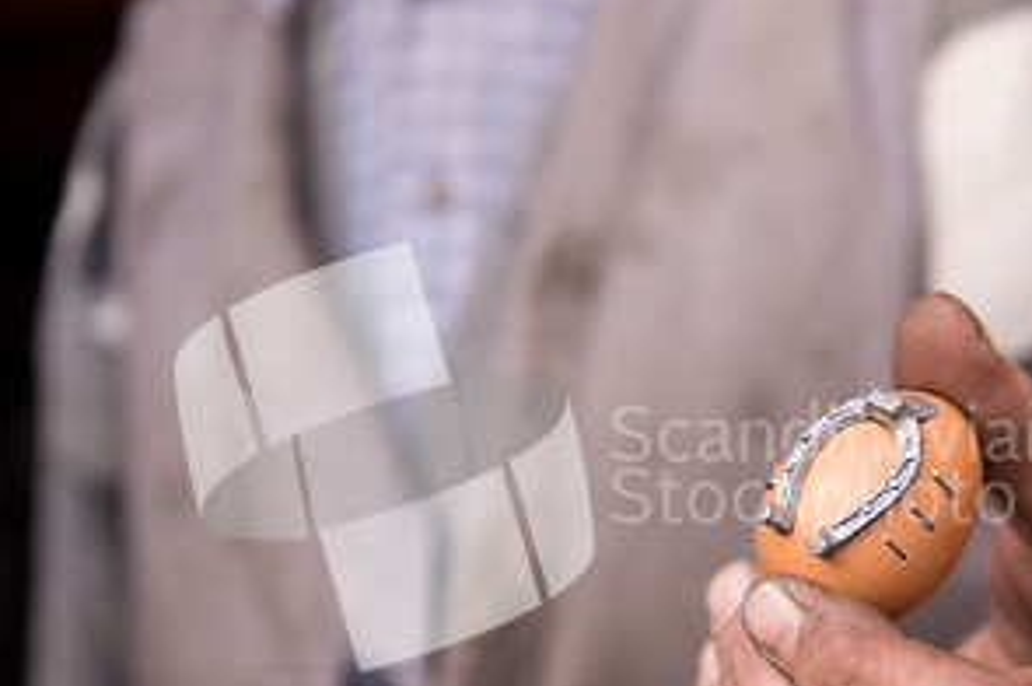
Is the brown egg at (x=876, y=502) more than 9 cm in width? Write 1 for yes and 0 for no.
0
What's the depth to the brown egg at (x=876, y=502)? Report lengths in cm.
About 25.5 cm
